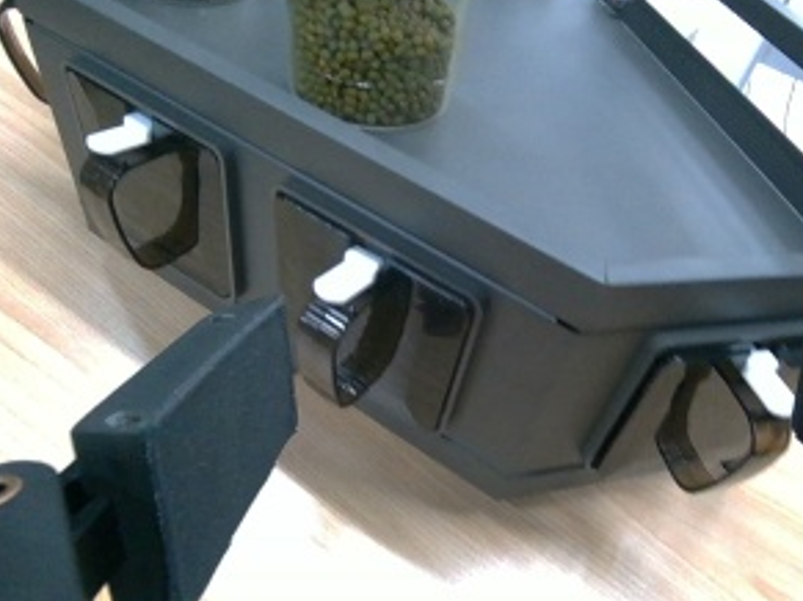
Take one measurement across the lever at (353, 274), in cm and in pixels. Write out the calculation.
Actual size ≈ 2.3 cm
Opposite edges: (322, 303), (373, 257)
Size in pixels = √((373 - 322)² + (303 - 257)²) = 69 px
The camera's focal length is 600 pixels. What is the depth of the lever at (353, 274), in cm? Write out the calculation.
Distance from the camera = focal length · actual size / size in pixels = 600 · 2.3 / 69 = 20.0 cm
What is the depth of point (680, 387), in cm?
20.5
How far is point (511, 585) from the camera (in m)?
0.251
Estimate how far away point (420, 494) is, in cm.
26.9
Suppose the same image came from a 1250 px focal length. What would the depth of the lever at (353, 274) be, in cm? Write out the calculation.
Distance from the camera = focal length · actual size / size in pixels = 1250 · 2.3 / 69 = 41.7 cm
